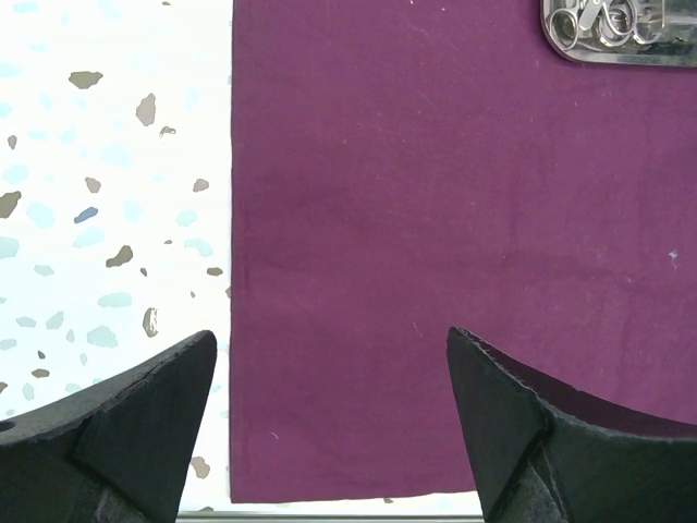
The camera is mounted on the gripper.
Is pixel x=346, y=344 more remote from the camera than pixel x=29, y=488? Write 1 for yes and 0 for no. 1
Is pixel x=25, y=372 more remote from the camera than pixel x=601, y=453? Write 1 for yes and 0 for no. 1
Is pixel x=59, y=33 more remote from the camera than pixel x=564, y=373? Write 1 for yes and 0 for no. 0
What's the z-distance of pixel x=245, y=502 from the camera? Roughly is fine. It's roughly 304 millimeters from the lens.
how far away is pixel x=29, y=488 from pixel x=25, y=372
Roughly is fine. Close to 274 millimeters.
